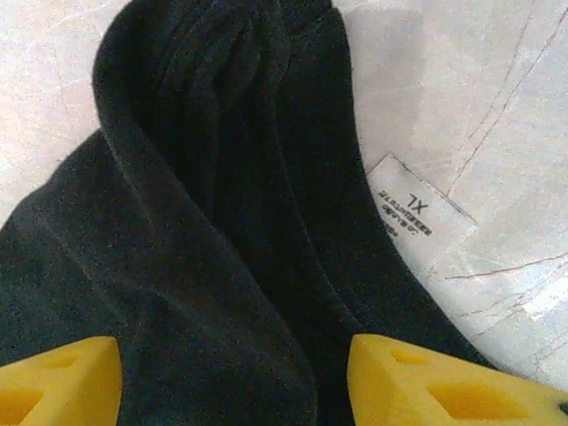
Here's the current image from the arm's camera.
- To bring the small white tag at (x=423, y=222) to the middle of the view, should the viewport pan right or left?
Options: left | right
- right
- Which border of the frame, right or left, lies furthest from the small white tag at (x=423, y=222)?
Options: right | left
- left
